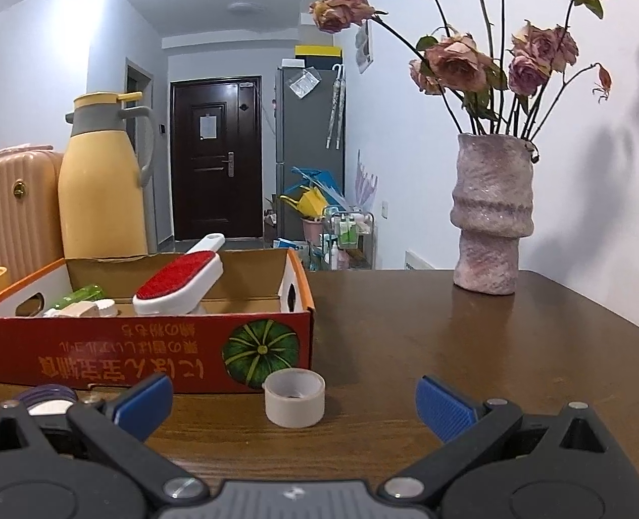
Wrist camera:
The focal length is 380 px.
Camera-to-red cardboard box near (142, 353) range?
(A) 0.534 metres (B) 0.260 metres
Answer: B
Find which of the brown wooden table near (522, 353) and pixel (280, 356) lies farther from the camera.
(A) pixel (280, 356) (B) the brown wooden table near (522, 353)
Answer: B
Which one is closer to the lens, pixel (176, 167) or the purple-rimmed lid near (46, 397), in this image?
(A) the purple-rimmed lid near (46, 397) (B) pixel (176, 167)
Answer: A
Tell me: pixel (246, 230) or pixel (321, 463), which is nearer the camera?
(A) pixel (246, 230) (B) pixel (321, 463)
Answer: B
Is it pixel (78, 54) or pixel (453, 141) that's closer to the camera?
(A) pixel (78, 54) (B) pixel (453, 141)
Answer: B
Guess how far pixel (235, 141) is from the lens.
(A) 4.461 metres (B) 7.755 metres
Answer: A
